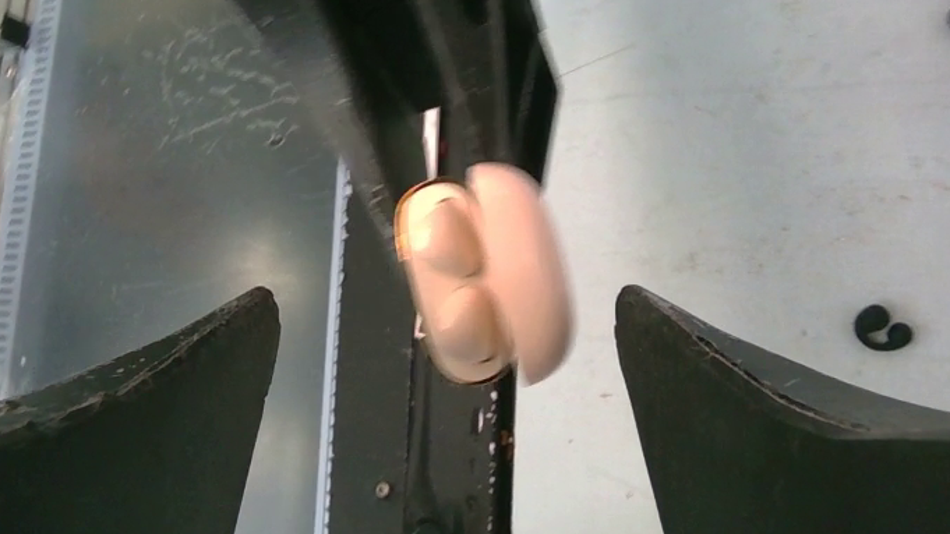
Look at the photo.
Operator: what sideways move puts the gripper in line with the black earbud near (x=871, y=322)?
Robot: right: 0.231 metres
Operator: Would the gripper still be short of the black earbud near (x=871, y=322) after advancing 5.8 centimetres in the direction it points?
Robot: yes
